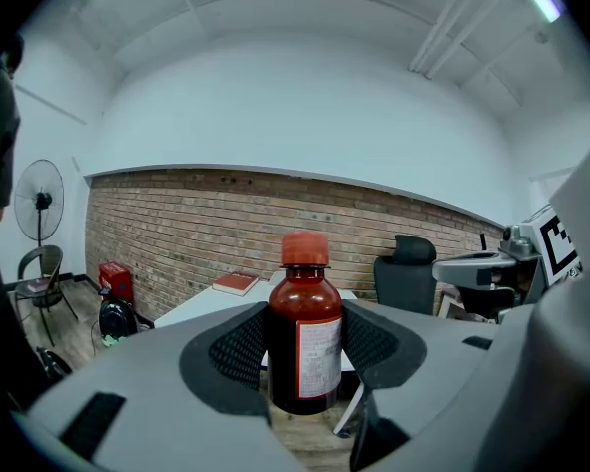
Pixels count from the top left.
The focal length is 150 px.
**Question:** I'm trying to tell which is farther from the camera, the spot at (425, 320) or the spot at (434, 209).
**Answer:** spot at (434, 209)

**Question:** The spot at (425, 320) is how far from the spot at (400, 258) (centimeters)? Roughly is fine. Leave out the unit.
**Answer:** 86

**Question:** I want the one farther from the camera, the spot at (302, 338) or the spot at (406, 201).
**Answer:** spot at (406, 201)

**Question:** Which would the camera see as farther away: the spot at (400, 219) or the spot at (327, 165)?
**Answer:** spot at (400, 219)

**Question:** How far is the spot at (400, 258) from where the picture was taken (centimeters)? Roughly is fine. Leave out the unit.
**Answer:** 72

